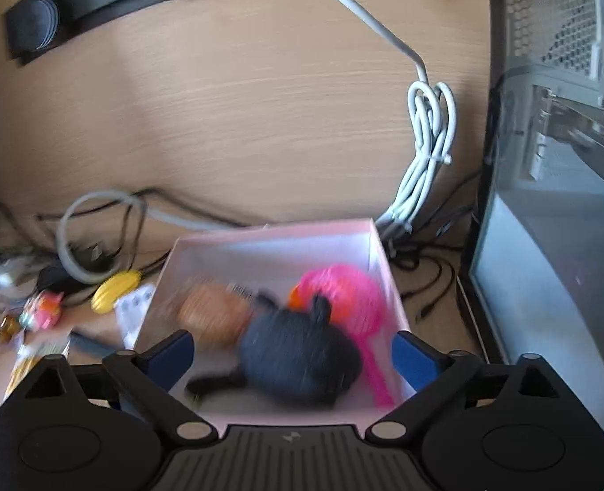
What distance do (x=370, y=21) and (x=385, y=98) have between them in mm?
105

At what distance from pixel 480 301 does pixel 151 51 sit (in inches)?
14.92

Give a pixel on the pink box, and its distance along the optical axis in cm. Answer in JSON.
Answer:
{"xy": [384, 263], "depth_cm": 25.4}

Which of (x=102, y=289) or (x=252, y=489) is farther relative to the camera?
(x=102, y=289)

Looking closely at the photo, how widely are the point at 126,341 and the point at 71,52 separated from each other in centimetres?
31.8

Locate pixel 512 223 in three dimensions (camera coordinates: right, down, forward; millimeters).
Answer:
(152, -17, 205)

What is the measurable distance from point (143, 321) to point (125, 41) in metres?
0.269

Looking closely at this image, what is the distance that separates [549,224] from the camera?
18.6 cm

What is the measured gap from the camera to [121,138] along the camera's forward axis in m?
0.316

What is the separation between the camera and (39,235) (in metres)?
0.406

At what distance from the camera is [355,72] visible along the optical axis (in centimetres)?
26.7

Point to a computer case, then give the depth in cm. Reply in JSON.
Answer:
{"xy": [562, 187], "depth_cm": 21.3}

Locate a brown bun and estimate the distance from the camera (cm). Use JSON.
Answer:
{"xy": [212, 313], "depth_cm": 24.0}

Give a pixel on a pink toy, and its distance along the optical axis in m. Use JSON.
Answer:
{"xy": [347, 298], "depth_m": 0.245}

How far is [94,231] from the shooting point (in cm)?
38.9

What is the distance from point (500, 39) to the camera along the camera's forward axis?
0.535 ft

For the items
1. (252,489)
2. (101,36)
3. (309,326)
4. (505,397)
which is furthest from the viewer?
(101,36)

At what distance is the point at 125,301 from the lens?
32.0 centimetres

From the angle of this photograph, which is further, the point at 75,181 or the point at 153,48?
the point at 75,181

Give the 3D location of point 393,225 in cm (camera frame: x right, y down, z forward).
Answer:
(9.1, -2.0, 32.1)

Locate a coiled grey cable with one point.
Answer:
[429,134]

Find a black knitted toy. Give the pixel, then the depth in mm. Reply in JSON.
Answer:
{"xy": [300, 360], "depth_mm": 199}

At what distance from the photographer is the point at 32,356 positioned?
0.273 meters
